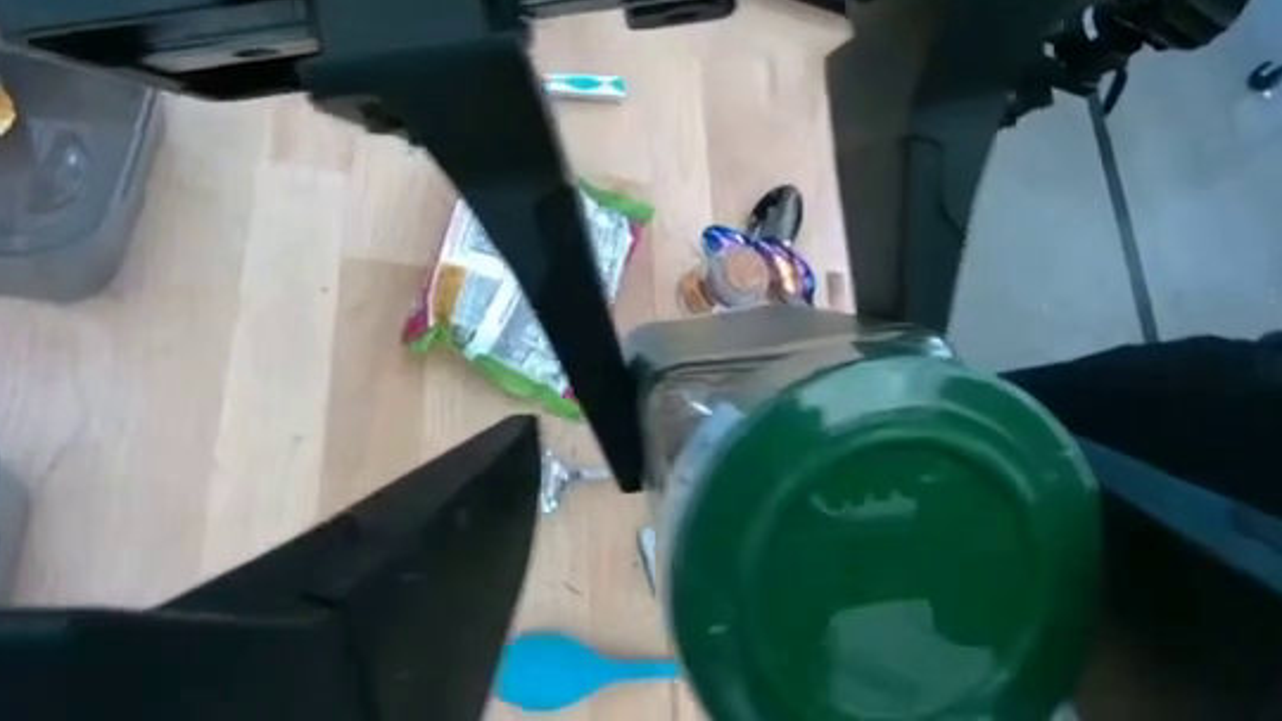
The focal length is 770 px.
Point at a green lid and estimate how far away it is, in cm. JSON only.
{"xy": [881, 556], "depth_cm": 7.2}
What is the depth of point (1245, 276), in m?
2.520
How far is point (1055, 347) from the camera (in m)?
1.969
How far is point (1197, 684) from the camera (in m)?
0.066
